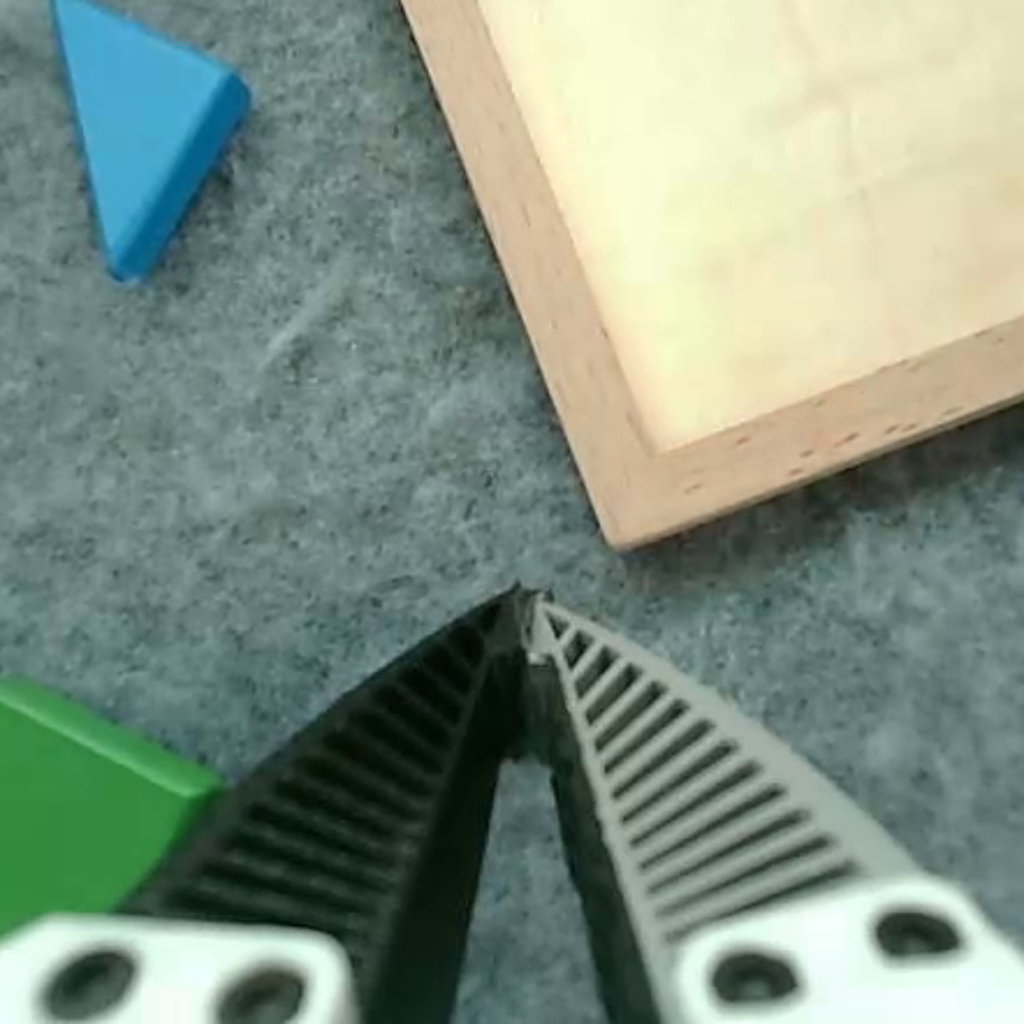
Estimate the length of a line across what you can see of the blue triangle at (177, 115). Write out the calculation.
Physical size ~ 2.4 cm
Edge pixels: (79, 138), (249, 100)
Apparent size = sqrt((249 - 79)**2 + (138 - 100)**2) = 174 px
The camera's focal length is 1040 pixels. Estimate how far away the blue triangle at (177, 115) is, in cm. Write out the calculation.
Distance from the camera = focal length * physical size / apparent size = 1040 * 2.4 / 174 = 14.3 cm
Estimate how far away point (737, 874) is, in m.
0.081
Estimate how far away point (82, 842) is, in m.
0.131
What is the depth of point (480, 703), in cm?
10.8
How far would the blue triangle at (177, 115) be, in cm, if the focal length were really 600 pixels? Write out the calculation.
Distance from the camera = focal length * physical size / apparent size = 600 * 2.4 / 174 = 8.3 cm
